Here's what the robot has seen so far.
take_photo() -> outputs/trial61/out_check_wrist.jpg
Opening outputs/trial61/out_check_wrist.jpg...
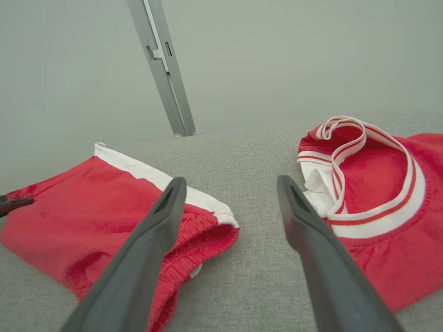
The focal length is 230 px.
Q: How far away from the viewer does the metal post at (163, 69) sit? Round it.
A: The metal post at (163, 69) sits about 64 cm away.
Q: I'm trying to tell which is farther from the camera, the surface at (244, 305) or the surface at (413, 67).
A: The surface at (413, 67) is farther.
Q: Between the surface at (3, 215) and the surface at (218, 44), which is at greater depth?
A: The surface at (218, 44) is farther.
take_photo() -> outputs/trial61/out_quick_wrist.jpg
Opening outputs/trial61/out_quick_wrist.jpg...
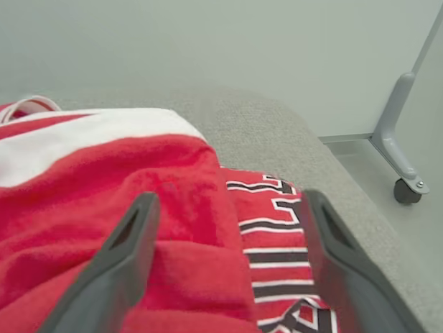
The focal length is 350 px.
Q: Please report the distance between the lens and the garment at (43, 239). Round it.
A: Its depth is about 14 cm.
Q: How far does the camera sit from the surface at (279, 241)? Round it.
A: Maybe 18 cm.
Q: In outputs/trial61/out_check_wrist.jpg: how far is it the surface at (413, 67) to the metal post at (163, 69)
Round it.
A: Looks like 68 cm.
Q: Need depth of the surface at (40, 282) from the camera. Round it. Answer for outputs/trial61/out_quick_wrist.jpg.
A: It's roughly 12 cm from the lens.
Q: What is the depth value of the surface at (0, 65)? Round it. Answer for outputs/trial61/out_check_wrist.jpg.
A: The depth is 65 cm.
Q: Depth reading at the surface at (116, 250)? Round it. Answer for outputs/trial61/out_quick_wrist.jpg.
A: Somewhere near 8 cm.
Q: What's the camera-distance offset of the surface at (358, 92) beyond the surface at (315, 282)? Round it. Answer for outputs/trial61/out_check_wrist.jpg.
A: I'd say 57 cm.
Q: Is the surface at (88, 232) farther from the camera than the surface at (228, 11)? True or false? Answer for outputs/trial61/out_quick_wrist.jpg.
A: False.
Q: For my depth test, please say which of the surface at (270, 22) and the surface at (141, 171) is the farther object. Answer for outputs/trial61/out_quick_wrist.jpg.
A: The surface at (270, 22) is further away.
